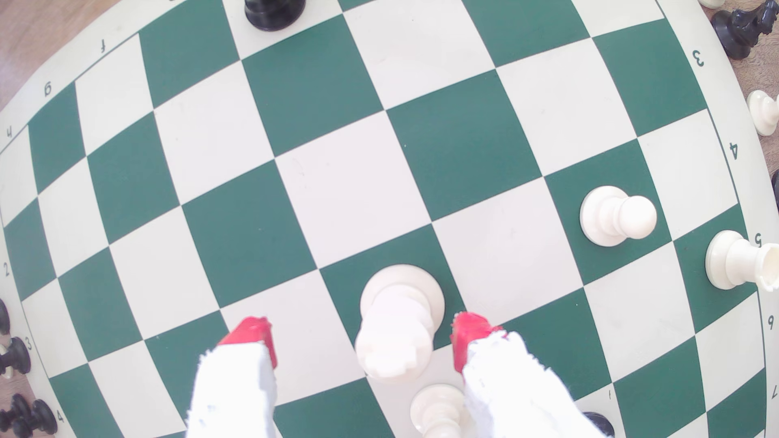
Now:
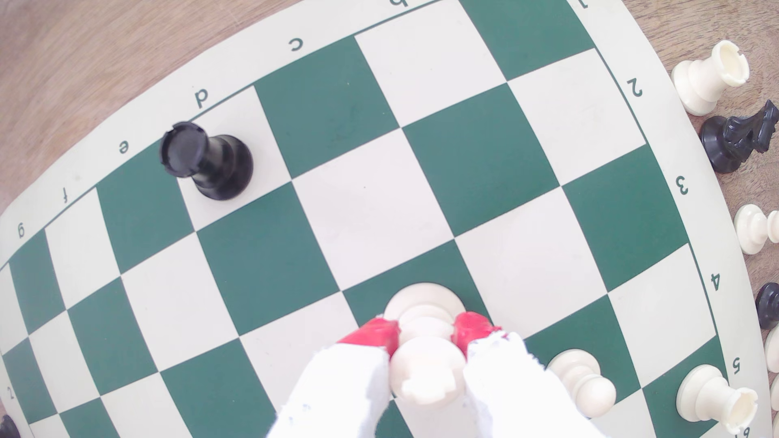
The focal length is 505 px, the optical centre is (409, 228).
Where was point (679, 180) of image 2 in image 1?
[695, 54]
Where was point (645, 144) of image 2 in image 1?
[664, 19]
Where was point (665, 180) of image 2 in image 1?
[683, 52]
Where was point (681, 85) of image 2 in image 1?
out of view
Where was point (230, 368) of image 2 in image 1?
[260, 193]
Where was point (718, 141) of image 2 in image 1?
[728, 29]
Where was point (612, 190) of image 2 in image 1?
[637, 49]
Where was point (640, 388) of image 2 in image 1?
[671, 241]
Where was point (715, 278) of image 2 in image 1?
[733, 147]
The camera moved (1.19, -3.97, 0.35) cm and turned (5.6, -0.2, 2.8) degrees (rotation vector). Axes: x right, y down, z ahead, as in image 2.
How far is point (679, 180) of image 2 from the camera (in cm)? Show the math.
Match in image 1: (695, 54)
Lens distortion: too large to triangulate
Depth: about 14.8 cm
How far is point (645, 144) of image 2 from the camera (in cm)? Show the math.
Match in image 1: (664, 19)
Lens distortion: too large to triangulate
Depth: about 14.9 cm
